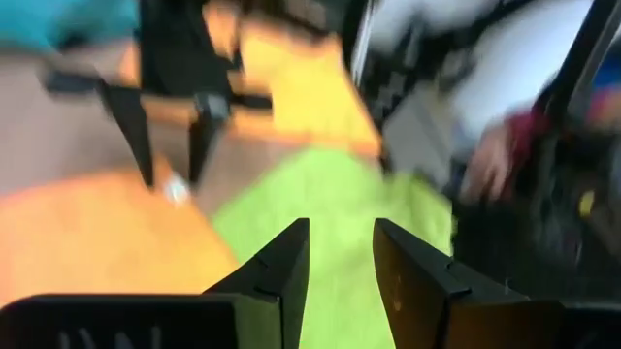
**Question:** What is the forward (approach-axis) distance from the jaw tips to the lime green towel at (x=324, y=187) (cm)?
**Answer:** 27.9 cm ahead.

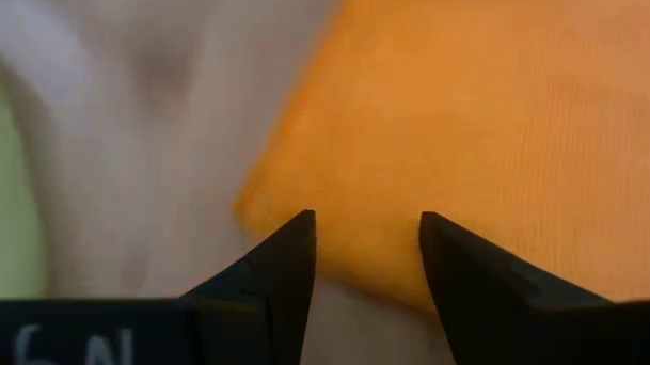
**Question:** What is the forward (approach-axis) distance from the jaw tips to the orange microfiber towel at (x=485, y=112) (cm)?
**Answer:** 2.7 cm ahead.

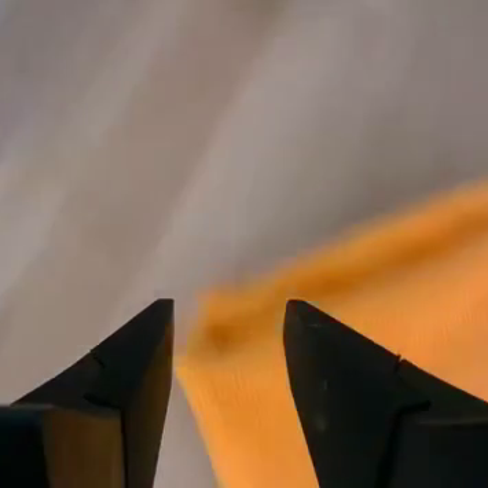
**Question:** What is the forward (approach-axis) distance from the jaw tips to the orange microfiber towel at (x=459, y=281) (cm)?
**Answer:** 6.2 cm ahead.

